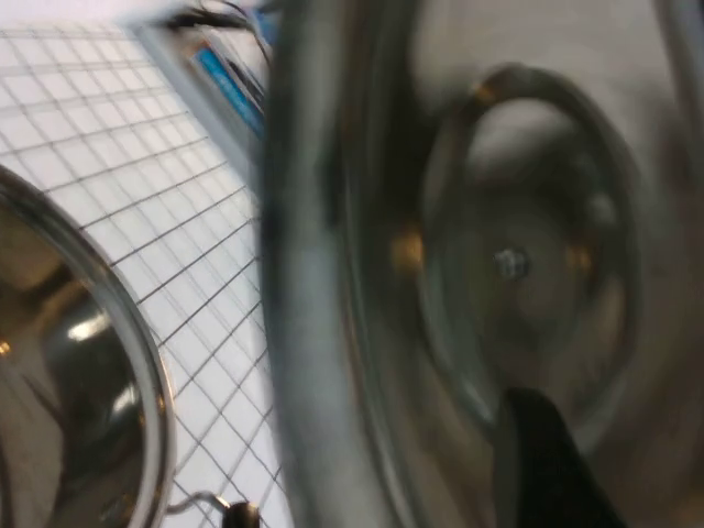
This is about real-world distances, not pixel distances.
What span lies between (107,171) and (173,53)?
0.289m

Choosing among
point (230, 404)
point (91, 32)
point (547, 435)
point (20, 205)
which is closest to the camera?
point (547, 435)

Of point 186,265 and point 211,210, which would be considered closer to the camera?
point 186,265

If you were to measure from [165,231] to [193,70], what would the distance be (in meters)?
0.322

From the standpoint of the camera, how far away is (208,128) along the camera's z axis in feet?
2.833

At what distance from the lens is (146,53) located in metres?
0.840

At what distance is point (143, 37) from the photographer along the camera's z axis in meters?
0.830

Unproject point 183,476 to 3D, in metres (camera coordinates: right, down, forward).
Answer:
(-0.124, 0.153, 0.500)

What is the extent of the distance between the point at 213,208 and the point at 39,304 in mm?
425

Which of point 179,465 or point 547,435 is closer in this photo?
point 547,435

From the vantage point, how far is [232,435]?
56.3cm

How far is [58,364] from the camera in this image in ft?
1.155

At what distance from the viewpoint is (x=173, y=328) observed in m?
0.585

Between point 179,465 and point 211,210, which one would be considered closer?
point 179,465

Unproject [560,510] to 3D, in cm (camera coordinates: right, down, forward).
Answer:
(2.4, 2.7, 7.5)

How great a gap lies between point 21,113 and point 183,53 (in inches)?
13.40

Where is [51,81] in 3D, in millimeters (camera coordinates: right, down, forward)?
(-287, -184, 646)

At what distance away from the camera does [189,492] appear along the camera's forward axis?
1.629ft

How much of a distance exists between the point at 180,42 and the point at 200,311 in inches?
17.49

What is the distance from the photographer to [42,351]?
1.155ft

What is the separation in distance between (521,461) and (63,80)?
688 millimetres

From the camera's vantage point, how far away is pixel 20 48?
600mm

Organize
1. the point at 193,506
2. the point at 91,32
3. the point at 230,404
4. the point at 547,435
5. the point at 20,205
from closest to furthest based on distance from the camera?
the point at 547,435, the point at 20,205, the point at 193,506, the point at 230,404, the point at 91,32
